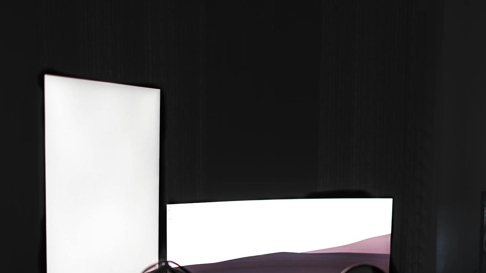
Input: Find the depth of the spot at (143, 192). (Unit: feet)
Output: 6.7 ft
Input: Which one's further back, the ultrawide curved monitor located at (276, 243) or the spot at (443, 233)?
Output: the spot at (443, 233)
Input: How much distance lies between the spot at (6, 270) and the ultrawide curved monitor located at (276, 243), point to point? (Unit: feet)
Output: 2.8 ft
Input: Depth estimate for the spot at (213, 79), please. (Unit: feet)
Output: 7.9 ft
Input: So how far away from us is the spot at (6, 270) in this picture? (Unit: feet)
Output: 6.5 ft
